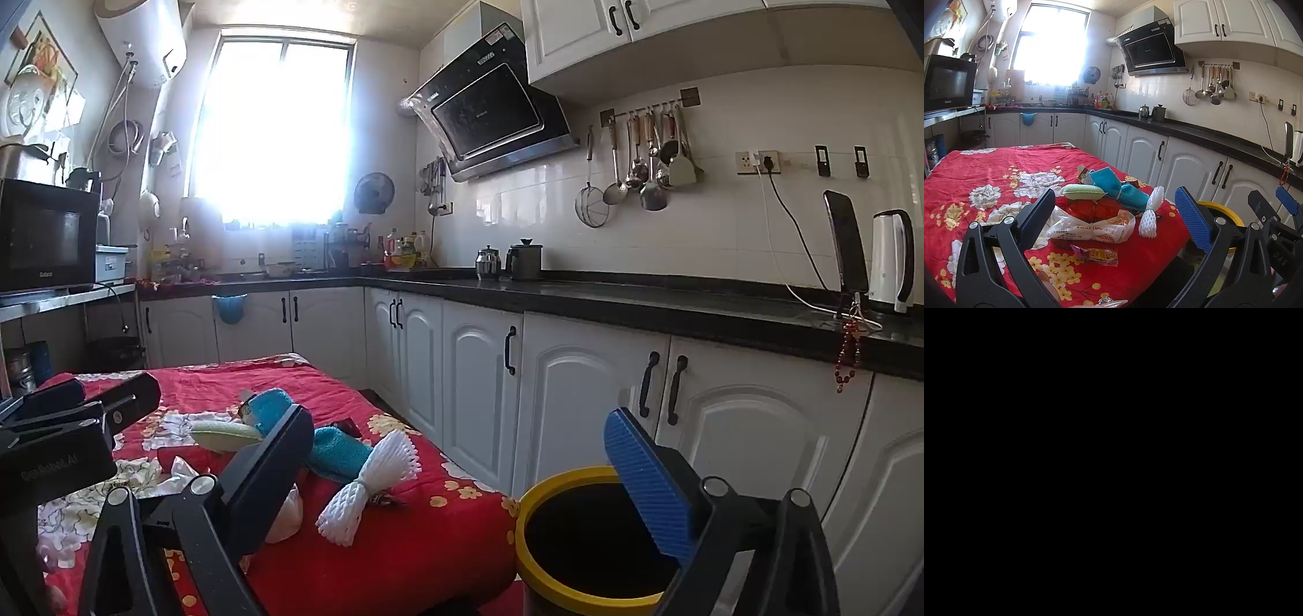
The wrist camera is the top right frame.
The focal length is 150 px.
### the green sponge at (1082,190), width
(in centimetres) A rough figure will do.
3 centimetres

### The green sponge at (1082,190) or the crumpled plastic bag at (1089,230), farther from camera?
the green sponge

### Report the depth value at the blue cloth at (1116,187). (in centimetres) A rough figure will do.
34 centimetres

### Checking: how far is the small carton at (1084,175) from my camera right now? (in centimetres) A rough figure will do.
36 centimetres

